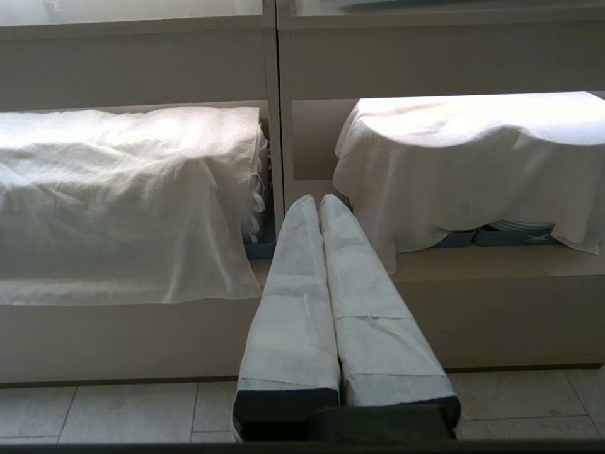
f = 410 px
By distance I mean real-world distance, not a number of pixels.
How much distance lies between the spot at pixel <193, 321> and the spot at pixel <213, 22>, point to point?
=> 62.0 cm
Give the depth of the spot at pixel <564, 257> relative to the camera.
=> 88.0 cm
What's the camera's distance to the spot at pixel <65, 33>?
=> 46.7 cm
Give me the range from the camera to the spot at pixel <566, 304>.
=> 91.7 cm
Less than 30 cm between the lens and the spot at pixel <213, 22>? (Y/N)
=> N
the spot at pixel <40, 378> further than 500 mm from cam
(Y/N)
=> Y
